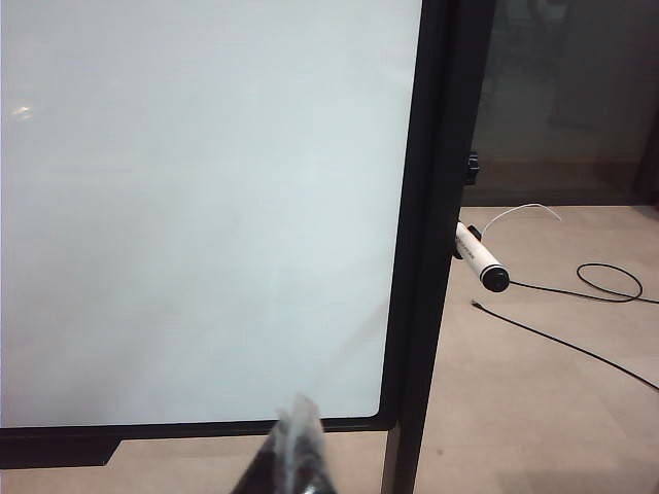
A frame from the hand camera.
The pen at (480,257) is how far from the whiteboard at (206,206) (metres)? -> Best guess: 0.174 metres.
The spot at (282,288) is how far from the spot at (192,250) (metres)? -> Best guess: 0.067 metres.
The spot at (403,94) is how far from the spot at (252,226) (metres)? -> Best guess: 0.126 metres.
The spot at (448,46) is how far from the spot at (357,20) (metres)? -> Best guess: 0.052 metres.
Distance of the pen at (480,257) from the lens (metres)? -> That's 0.279 metres.
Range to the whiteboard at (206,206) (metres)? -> Roughly 0.301 metres.
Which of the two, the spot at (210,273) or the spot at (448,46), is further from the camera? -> It's the spot at (210,273).
